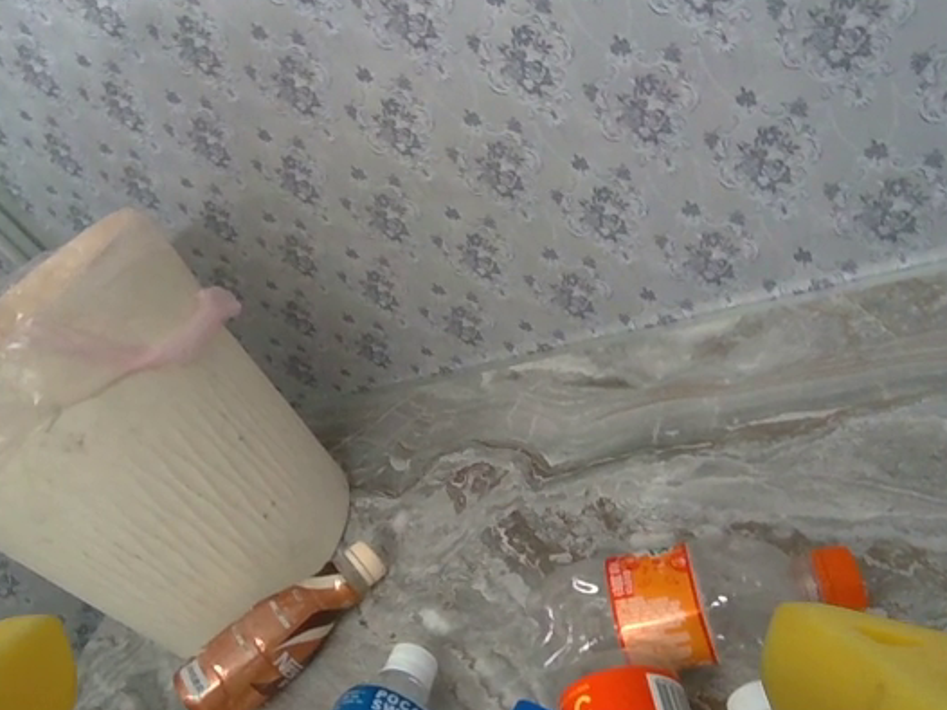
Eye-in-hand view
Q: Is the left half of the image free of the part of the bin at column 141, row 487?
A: No
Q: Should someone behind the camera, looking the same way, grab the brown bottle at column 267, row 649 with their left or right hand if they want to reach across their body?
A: Right
